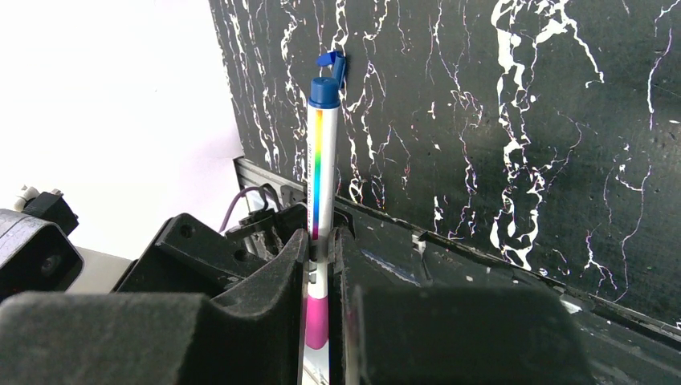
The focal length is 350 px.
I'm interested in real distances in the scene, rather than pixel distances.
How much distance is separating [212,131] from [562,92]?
0.656 metres

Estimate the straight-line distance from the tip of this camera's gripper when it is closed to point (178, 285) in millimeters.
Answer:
93

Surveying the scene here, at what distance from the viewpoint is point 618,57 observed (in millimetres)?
205

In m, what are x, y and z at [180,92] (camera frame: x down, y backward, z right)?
(-0.202, -0.674, -0.313)

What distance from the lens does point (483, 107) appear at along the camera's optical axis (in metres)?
0.284

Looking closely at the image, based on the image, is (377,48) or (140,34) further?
(140,34)

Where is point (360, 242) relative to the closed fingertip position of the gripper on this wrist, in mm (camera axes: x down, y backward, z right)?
(50, -354, 36)

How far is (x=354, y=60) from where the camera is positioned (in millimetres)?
385

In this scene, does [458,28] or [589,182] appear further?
[458,28]

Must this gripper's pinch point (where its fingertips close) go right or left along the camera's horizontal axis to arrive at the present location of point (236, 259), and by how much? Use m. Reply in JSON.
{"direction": "left", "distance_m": 0.052}

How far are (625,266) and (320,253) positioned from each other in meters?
0.227

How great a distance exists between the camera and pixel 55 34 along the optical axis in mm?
543

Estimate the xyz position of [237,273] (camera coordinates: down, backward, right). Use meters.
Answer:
(0.044, -0.195, -0.058)

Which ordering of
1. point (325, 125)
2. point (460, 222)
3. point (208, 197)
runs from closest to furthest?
point (325, 125) → point (460, 222) → point (208, 197)

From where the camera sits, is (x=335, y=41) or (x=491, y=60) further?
(x=335, y=41)

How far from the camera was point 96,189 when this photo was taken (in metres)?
0.634

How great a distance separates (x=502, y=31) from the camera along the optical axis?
25.3 cm

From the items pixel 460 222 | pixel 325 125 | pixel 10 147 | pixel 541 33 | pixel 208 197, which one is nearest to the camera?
pixel 325 125

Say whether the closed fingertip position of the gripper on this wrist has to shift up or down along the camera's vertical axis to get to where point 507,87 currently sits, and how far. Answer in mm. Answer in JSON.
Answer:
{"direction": "up", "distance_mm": 100}

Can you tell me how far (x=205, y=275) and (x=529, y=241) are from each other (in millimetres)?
253

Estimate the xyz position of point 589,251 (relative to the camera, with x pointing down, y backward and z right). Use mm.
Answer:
(41, -254, 184)

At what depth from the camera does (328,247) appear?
146 millimetres

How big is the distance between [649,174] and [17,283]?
13.11 inches

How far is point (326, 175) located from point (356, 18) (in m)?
0.301

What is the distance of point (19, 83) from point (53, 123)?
0.070 metres

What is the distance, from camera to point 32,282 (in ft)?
0.484

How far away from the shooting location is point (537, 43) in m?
0.237
